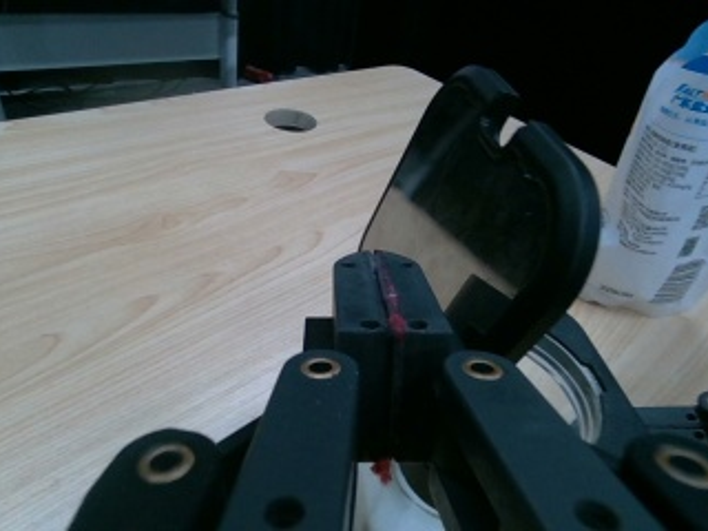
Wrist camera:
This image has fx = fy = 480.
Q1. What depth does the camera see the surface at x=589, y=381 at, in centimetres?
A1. 15.0 centimetres.

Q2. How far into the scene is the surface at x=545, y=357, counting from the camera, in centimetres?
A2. 17.0 centimetres.

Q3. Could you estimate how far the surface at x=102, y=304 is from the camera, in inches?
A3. 9.5 inches.

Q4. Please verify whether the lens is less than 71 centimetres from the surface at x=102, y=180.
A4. Yes.

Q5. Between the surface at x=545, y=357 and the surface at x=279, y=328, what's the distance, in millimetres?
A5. 135 millimetres.

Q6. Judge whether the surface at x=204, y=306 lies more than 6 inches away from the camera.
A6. Yes.

